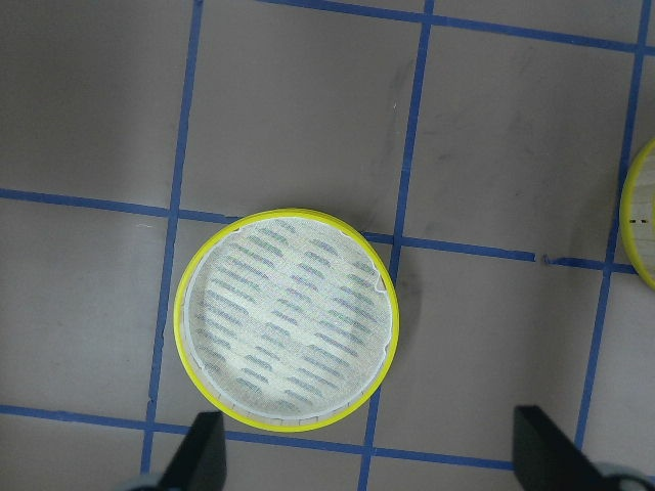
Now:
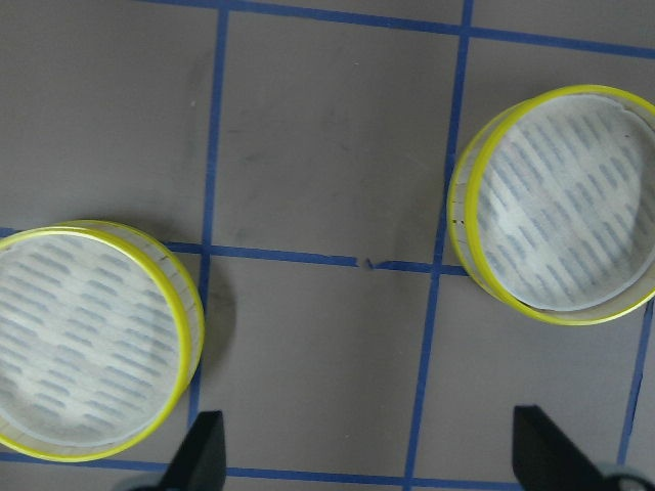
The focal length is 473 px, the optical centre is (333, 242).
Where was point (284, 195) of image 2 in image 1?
[471, 193]
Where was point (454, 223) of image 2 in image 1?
[632, 223]
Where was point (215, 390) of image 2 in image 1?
[397, 374]
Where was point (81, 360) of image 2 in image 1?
[286, 338]
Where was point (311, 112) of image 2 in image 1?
[500, 117]
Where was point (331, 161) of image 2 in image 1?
[515, 162]
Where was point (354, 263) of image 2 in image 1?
[533, 258]
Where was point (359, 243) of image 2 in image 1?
[538, 240]
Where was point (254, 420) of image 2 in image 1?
[431, 406]
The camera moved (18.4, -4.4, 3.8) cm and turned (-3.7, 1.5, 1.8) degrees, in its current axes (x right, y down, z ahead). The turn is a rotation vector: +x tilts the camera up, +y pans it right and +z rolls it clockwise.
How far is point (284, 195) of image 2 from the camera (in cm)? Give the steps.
In image 1: (471, 193)
Lens distortion: small
With the camera's turn undone = (471, 193) rotated by (3.7, -1.5, -1.8) degrees = (457, 158)
Disparity in x = 457 - 284 = 173 px
Pixels from centre = 457 - 333 = 124 px
Depth = (focal length · move right - pixels from centre · move ahead) / disparity = (473 · 18.4 - 124 · 3.8) / 173 = (8703.2 - 471.2) / 173 = 8232 / 173 = 47.6 cm
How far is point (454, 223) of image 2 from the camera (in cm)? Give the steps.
In image 1: (632, 223)
Lens distortion: small
With the camera's turn undone = (632, 223) rotated by (3.7, -1.5, -1.8) degrees = (615, 184)
Disparity in x = 615 - 454 = 161 px
Pixels from centre = 615 - 333 = 282 px
Depth = (focal length · move right - pixels from centre · move ahead) / disparity = (473 · 18.4 - 282 · 3.8) / 161 = (8703.2 - 1071.6) / 161 = 7631.6 / 161 = 47.4 cm
